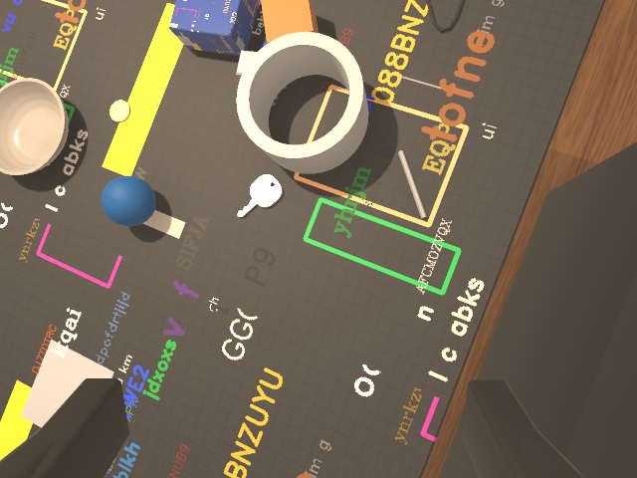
Q: What's the distance to the coin near (x=119, y=111) from the camera position?
A: 39.3 cm.
Q: How far from the camera would you say the ball near (x=128, y=200) is?
A: 34.1 cm.
Q: Kindly provide the distance between the coin near (x=119, y=111) and the surface at (x=525, y=121).
A: 35.0 cm.
Q: From where this photo was taken, how far away is the surface at (x=525, y=121)?
A: 32.5 cm.
Q: Distance of the ball near (x=128, y=200) relative to the bowl near (x=30, y=125)?
A: 16.2 cm.
